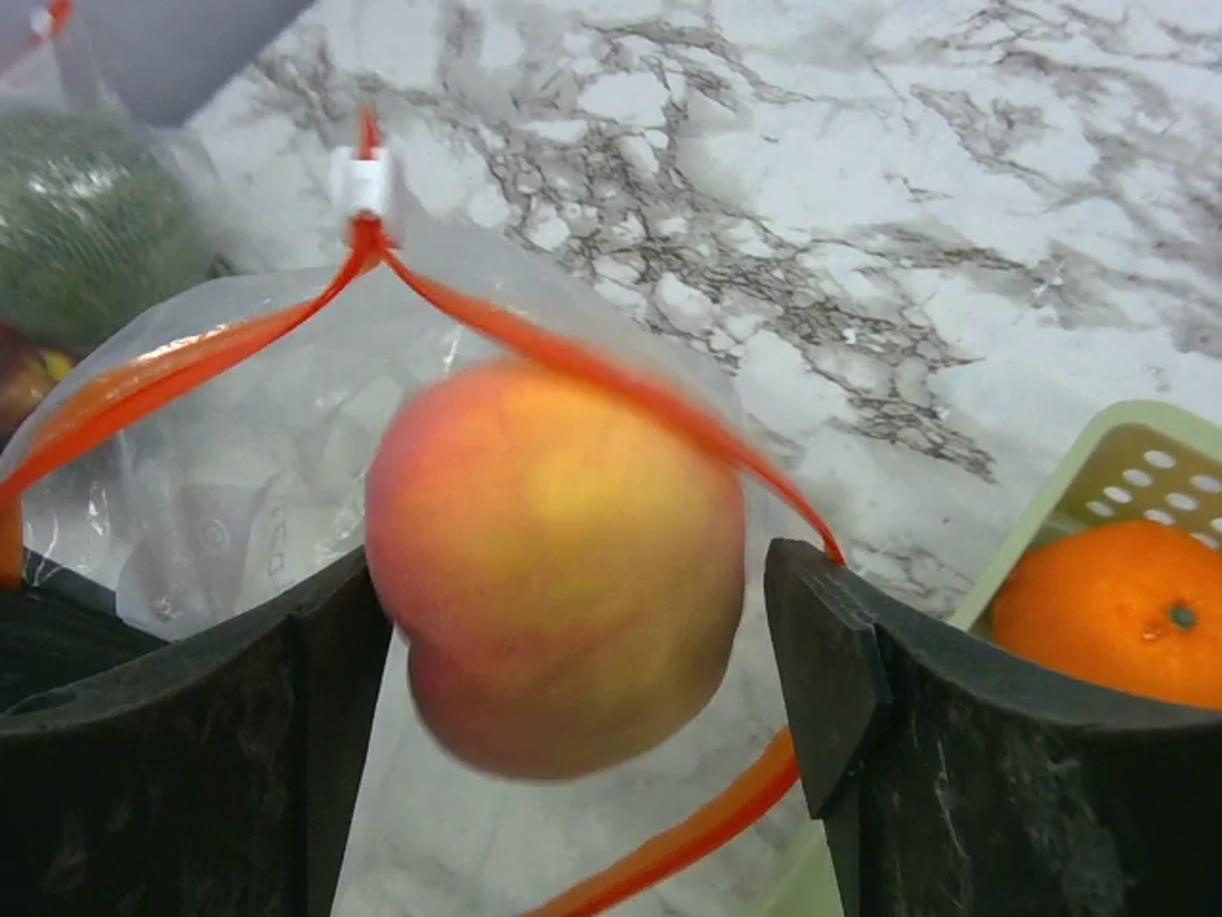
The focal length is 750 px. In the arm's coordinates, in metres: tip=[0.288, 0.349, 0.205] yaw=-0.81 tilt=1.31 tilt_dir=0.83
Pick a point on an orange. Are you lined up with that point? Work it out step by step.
Orange: at (1114, 606)
Going straight down, the gripper lands at: (580, 554)
Gap right in the picture ~ 0.136 m
Gap up in the picture ~ 0.005 m, after correcting for the viewing angle (in raw pixels, the point is below the landing spot)
Picture right, in the arm's axes = (cos(yaw), sin(yaw)) = (cos(-0.81), sin(-0.81)) = (0.689, -0.724)
Picture up, in the arm's axes = (-sin(yaw), cos(yaw)) = (0.724, 0.689)
Move = gap right * picture right + gap up * picture up = 0.136 * (0.689, -0.724) + 0.005 * (0.724, 0.689) = (0.097, -0.095) m
New position = tip + move = (0.288, 0.349) + (0.097, -0.095) = (0.385, 0.254) m
Distance to move = sqrt(0.097**2 + (-0.095)**2) = 0.136 m
Lined up (within 0.02 m)? 0.136 >= 0.02, so no
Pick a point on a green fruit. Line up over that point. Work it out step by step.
Green fruit: at (104, 237)
Going straight down, the gripper lands at: (580, 554)
Gap right in the picture ~ -0.274 m
Gap up in the picture ~ 0.213 m
Picture right, in the arm's axes = (cos(yaw), sin(yaw)) = (cos(-0.81), sin(-0.81)) = (0.689, -0.724)
Picture up, in the arm's axes = (-sin(yaw), cos(yaw)) = (0.724, 0.689)
Move = gap right * picture right + gap up * picture up = -0.274 * (0.689, -0.724) + 0.213 * (0.724, 0.689) = (-0.035, 0.345) m
New position = tip + move = (0.288, 0.349) + (-0.035, 0.345) = (0.253, 0.694) m
Distance to move = sqrt((-0.035)**2 + 0.345**2) = 0.347 m
Lined up before the move (within 0.02 m)? 0.347 >= 0.02, so no
